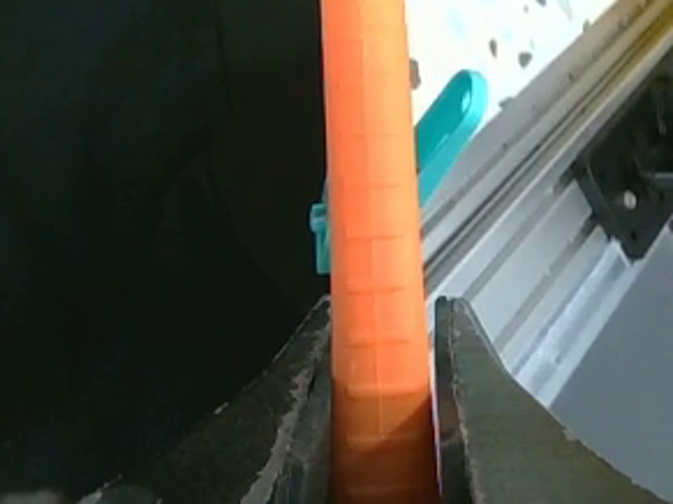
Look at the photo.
The spot at pixel [618, 401] has a depth from the camera of 0.48 meters.
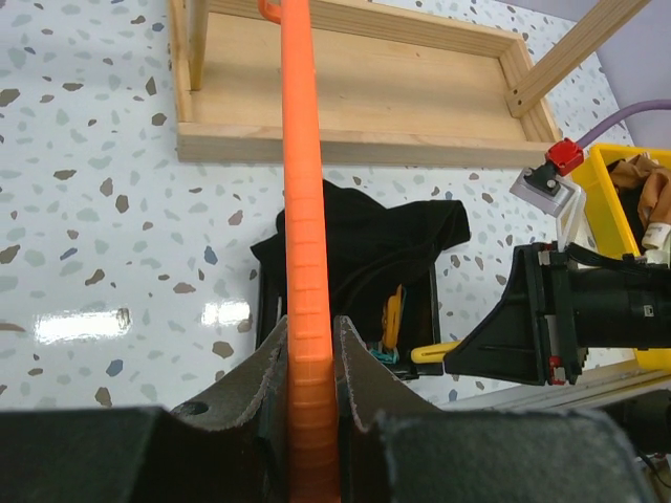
The spot at pixel [511, 371] has a depth from the camera of 0.30 meters.
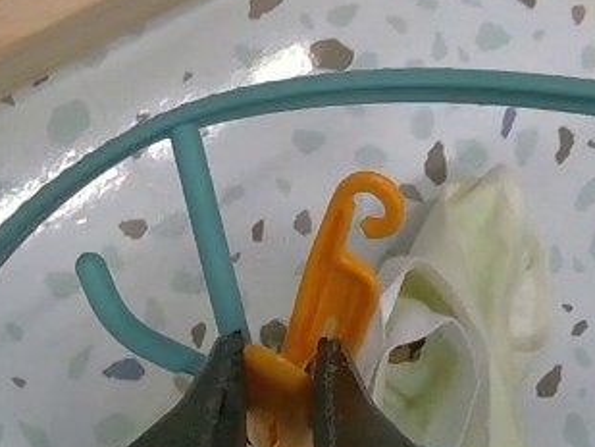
The spot at pixel [561, 355] has a depth from the camera of 0.36 meters.
